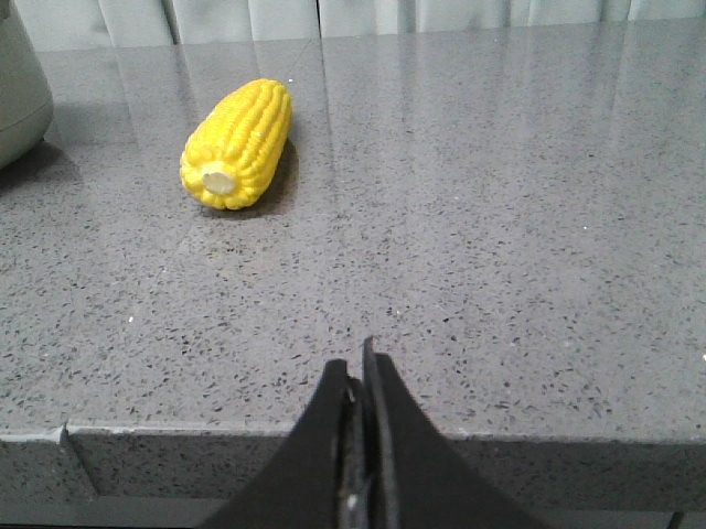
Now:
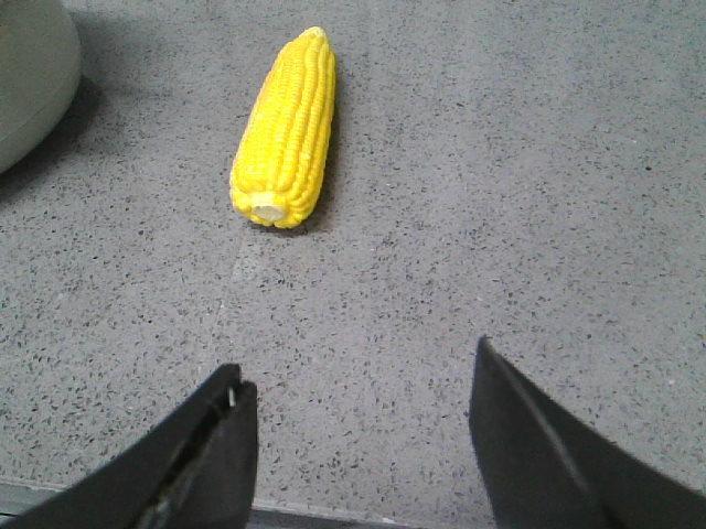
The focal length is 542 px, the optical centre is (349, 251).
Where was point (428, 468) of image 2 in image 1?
hidden
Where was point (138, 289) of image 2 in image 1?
[75, 265]
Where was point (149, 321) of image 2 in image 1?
[82, 287]
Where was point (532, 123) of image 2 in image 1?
[477, 137]
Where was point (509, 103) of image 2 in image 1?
[454, 128]
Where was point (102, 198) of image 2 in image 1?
[52, 208]
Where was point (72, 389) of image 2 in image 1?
out of view
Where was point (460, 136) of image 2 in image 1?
[411, 148]
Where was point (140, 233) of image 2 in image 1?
[86, 227]
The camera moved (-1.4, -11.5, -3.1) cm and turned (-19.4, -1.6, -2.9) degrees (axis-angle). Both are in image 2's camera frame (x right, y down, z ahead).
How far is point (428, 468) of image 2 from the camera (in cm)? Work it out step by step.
In image 1: hidden, so can't triangulate
Depth by eye: about 23.6 cm
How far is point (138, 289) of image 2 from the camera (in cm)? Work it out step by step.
In image 1: (75, 265)
Lens distortion: small
Corrected for the turn = (75, 265) rotated by (19.4, 1.6, 2.9) degrees = (84, 62)
Parallax in y = 62 - 289 = -227 px
Pixels from centre = 62 - 251 = -189 px
Depth = (focal length * move down - pixels from centre * move ahead) / parallax = (542 * (-11.5) - (-189) * (-3.1)) / (-227) = (-6233 - 585.9) / (-227) = -6818.9 / (-227) = 30.0 cm
